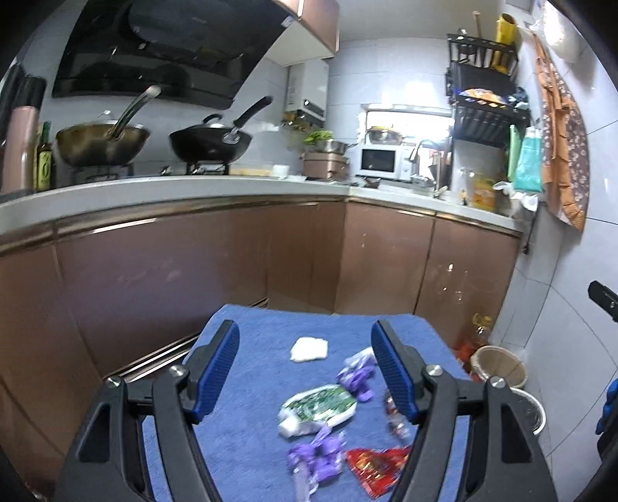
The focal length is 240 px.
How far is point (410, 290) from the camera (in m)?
1.09
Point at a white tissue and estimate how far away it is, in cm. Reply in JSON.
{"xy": [309, 349], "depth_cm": 45.7}
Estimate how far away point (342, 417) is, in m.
0.29
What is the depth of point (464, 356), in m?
0.86
